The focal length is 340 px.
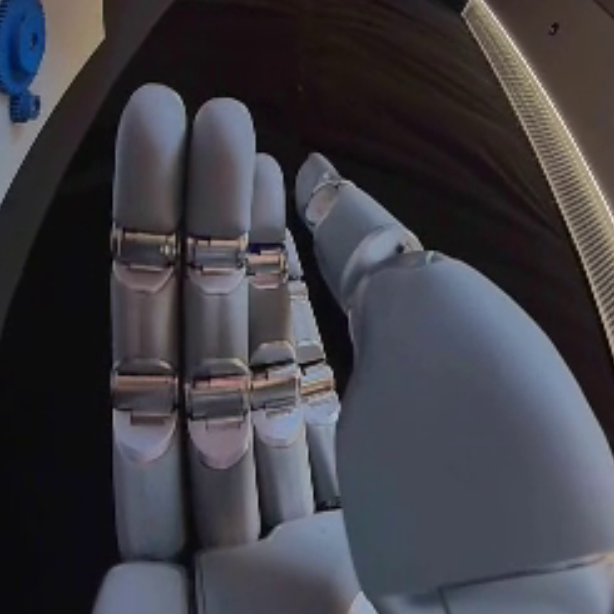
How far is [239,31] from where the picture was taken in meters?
1.091

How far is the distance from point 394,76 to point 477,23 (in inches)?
60.43

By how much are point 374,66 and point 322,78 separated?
1.070 ft

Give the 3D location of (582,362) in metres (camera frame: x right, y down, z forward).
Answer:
(0.937, 0.155, 0.894)

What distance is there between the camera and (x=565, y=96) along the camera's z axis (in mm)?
1307

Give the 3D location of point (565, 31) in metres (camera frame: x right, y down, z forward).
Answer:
(1.408, -1.298, 1.296)

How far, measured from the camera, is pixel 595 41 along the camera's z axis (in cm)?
110.3

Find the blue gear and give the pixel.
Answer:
[16, 33]

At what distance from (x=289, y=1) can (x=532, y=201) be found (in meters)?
1.317

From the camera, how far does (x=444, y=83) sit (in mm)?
1420

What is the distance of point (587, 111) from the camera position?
1.169 meters

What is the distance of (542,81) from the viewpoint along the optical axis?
4.809 feet

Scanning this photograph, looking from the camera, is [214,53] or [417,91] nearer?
[214,53]

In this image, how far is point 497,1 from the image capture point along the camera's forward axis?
6.166 ft

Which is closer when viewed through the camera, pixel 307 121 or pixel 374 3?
pixel 307 121

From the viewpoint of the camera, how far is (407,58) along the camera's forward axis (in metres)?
1.401

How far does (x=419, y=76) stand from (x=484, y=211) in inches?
26.30
